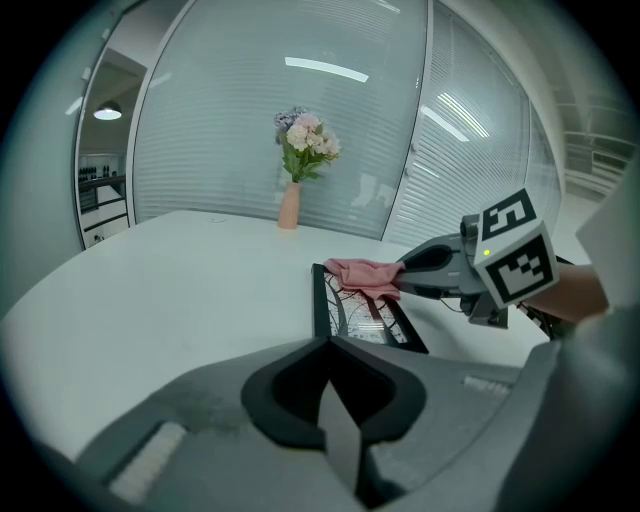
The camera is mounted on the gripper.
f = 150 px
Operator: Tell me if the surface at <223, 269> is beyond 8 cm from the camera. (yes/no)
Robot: Yes
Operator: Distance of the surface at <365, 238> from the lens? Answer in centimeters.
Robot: About 53.0 cm.
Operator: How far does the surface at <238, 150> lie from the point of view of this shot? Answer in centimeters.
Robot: The depth is 38.9 cm.
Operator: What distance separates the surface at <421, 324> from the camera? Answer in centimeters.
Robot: 16.8 cm.
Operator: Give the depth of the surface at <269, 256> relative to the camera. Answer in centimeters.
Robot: It's about 24.8 cm away.
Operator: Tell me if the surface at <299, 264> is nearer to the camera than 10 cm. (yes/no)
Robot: No
